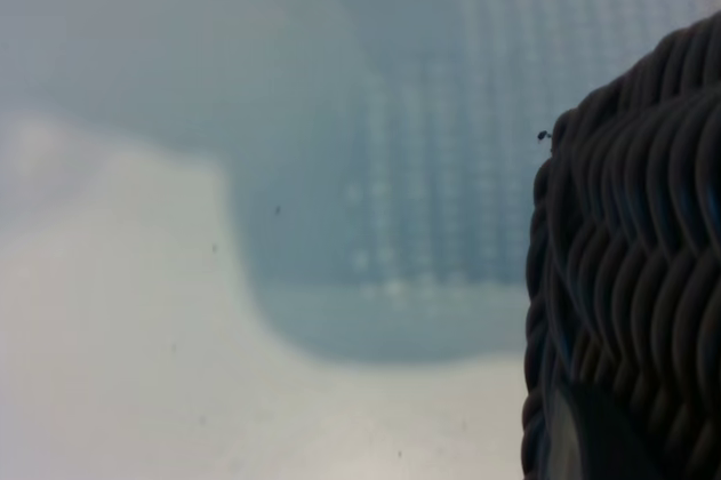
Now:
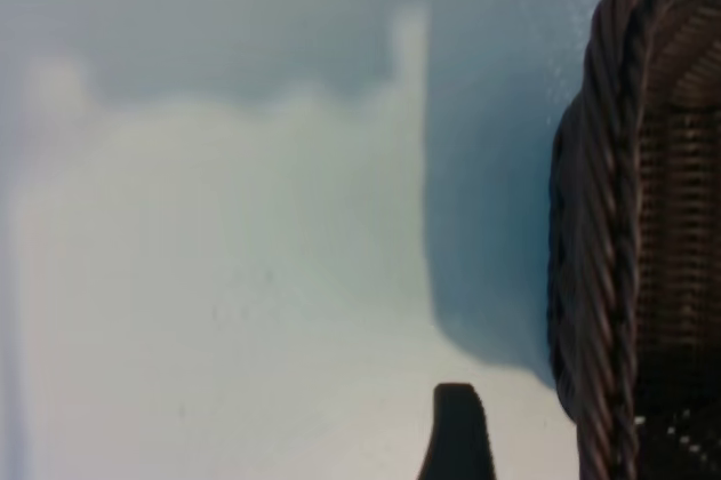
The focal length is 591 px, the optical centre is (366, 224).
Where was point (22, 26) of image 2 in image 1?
out of view
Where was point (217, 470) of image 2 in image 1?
[217, 367]
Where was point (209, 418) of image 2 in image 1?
[213, 306]
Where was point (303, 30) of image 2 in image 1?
out of view
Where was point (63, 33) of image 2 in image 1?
out of view
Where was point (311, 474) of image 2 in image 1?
[322, 380]
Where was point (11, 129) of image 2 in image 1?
out of view
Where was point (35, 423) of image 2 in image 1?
[10, 295]
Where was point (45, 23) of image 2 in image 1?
out of view
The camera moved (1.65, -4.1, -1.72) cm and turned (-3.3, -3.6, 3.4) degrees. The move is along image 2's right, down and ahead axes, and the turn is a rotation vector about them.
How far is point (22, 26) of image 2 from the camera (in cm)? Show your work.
In image 1: out of view, so can't triangulate
Depth by eye ≈ 14.9 cm
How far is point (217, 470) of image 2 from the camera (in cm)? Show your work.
In image 1: (217, 367)
Lens distortion: small
Corrected for the turn = (217, 367) rotated by (3.3, 3.6, -3.4) degrees = (265, 337)
Parallax in y = 337 - 470 = -133 px
Pixels from centre = 337 - 224 = 113 px
Depth = (focal length * move down - pixels from centre * move ahead) / parallax = (591 * (-4.1) - 113 * (-1.72)) / (-133) = (-2423.1 - (-194.36)) / (-133) = -2228.74 / (-133) = 16.8 cm
